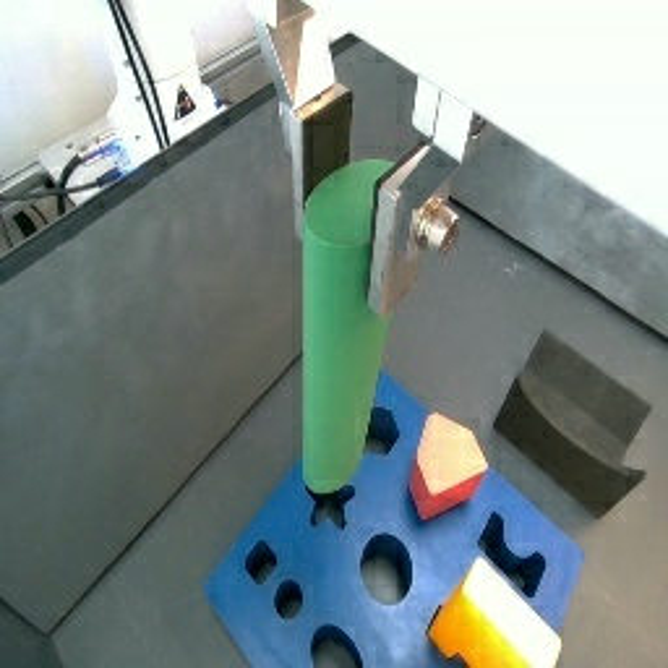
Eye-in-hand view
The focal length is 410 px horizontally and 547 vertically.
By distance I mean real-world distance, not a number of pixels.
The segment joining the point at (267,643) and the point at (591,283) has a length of 51.4 cm.
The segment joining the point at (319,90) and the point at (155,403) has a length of 34.3 cm.
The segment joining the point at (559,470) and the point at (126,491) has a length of 43.2 cm.
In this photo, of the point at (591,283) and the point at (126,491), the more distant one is the point at (591,283).
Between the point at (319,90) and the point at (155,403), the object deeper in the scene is the point at (155,403).
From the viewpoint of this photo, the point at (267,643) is 31.4 cm away.
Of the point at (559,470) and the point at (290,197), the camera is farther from the point at (290,197).
